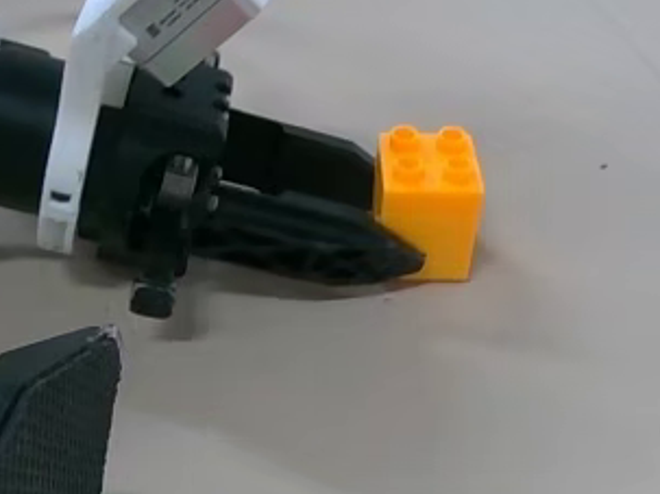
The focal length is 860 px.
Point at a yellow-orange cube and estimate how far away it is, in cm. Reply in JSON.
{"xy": [430, 190], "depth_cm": 25.6}
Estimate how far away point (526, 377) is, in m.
0.261
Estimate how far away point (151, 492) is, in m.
0.224
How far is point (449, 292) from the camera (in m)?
0.284
